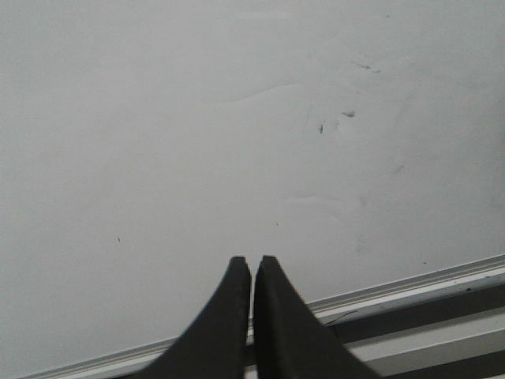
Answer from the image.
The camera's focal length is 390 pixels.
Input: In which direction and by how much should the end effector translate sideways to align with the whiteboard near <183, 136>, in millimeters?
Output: left: 39 mm
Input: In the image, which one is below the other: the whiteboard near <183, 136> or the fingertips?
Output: the fingertips
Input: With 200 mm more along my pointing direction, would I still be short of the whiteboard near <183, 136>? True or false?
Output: false
